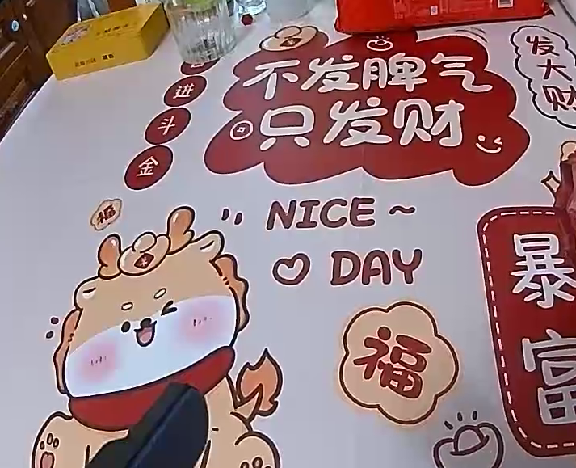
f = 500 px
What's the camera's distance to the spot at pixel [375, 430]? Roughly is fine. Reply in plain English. Approximately 30 centimeters.
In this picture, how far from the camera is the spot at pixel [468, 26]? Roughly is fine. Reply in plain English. 58 centimeters.
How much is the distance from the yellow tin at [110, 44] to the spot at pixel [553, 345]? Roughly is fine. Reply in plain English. Around 68 centimeters, point to point.
